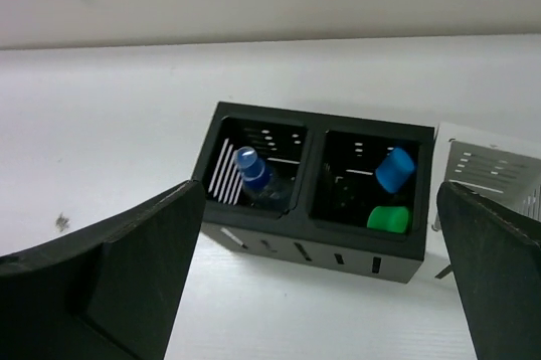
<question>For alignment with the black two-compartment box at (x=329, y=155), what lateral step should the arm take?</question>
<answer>right: 0.009 meters</answer>
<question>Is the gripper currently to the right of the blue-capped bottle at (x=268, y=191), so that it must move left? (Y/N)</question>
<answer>Y</answer>
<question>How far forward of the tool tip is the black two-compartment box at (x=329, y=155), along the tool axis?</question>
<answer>0.129 meters</answer>
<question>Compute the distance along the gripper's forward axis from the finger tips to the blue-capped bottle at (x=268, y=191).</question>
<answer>0.095 meters</answer>
